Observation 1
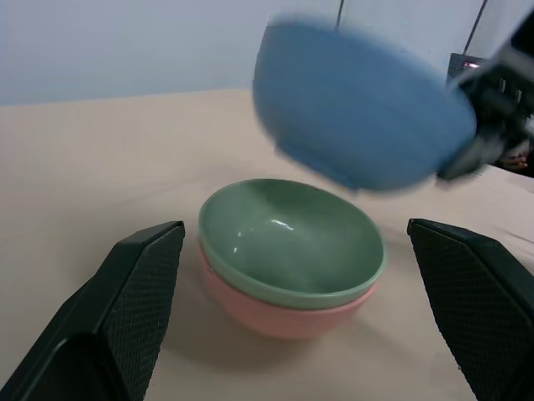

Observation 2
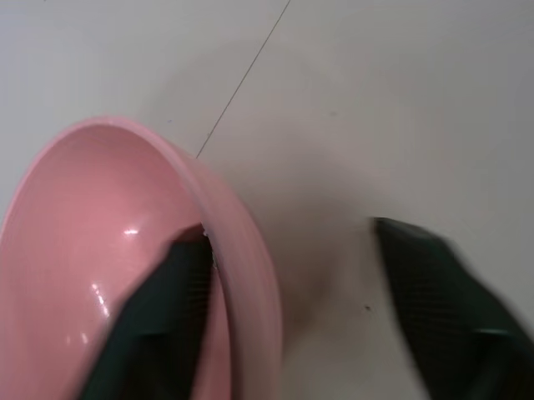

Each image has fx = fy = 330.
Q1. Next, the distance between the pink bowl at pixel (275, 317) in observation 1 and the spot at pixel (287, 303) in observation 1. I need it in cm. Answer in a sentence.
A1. Going straight from the pink bowl at pixel (275, 317) in observation 1 to the spot at pixel (287, 303) in observation 1 covers 1.6 cm.

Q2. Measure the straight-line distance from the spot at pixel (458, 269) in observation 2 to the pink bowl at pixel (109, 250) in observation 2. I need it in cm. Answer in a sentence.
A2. Between the spot at pixel (458, 269) in observation 2 and the pink bowl at pixel (109, 250) in observation 2, the distance is 14.8 cm.

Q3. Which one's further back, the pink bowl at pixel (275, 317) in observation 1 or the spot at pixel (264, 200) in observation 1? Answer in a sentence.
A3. Seen from the camera, of the pink bowl at pixel (275, 317) in observation 1 and the spot at pixel (264, 200) in observation 1 the further one is the spot at pixel (264, 200) in observation 1.

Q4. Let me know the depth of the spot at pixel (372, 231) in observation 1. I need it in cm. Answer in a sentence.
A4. The distance between the lens and the spot at pixel (372, 231) in observation 1 is 24.3 cm.

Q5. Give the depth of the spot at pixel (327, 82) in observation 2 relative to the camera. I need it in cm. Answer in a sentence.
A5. From the lens, the spot at pixel (327, 82) in observation 2 is about 13.4 cm away.

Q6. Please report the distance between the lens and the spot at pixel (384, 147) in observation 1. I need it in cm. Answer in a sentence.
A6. The spot at pixel (384, 147) in observation 1 is at a depth of 16.1 cm.

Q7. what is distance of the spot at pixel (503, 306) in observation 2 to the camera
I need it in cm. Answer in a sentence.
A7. The estimated depth of the spot at pixel (503, 306) in observation 2 from the camera is 6.6 cm.

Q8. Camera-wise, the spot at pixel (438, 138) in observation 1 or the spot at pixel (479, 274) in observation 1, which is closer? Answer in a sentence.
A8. Of the spot at pixel (438, 138) in observation 1 and the spot at pixel (479, 274) in observation 1, the shallower in depth is the spot at pixel (479, 274) in observation 1.

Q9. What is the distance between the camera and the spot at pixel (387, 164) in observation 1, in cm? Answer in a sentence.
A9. The spot at pixel (387, 164) in observation 1 sits 16.8 cm from the camera.

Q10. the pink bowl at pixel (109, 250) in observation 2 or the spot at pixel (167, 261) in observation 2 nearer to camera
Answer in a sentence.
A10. Between the pink bowl at pixel (109, 250) in observation 2 and the spot at pixel (167, 261) in observation 2, the lens is nearest to the spot at pixel (167, 261) in observation 2.

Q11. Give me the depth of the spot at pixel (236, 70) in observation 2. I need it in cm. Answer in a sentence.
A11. Judging by eye, the spot at pixel (236, 70) in observation 2 is 16.5 cm from the camera.

